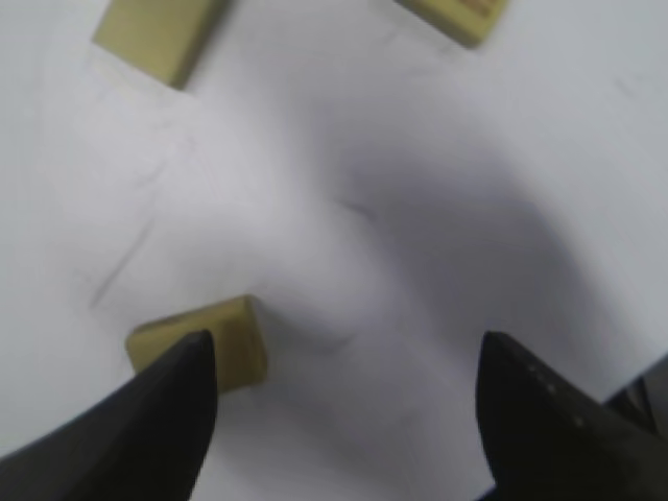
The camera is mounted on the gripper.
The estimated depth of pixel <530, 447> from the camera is 9.2 cm.
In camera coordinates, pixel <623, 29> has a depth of 14.4 cm.
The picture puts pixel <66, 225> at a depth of 14.2 cm.
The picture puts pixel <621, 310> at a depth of 15.8 cm.
